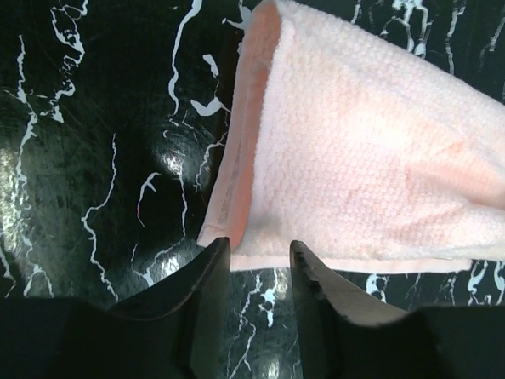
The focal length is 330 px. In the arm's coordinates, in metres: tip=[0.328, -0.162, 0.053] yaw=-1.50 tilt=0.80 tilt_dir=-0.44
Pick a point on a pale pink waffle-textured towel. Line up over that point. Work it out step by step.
Pale pink waffle-textured towel: pixel (365, 155)
Where the gripper would land: (240, 238)
Offset right in the picture: about 0.075 m
Offset up in the picture: about 0.042 m
Picture right, in the arm's axes = (cos(yaw), sin(yaw)) = (cos(-1.50), sin(-1.50)) = (0.071, -0.997)
Picture up, in the arm's axes = (-sin(yaw), cos(yaw)) = (0.997, 0.071)
Move = offset right * picture right + offset up * picture up = 0.075 * (0.071, -0.997) + 0.042 * (0.997, 0.071) = (0.047, -0.072) m
Goal = tip + move = (0.328, -0.162) + (0.047, -0.072) = (0.375, -0.234) m
Length of the move = sqrt(0.047^2 + (-0.072)^2) = 0.086 m
Lined up already (within 0.02 m)? 0.086 >= 0.02, so no
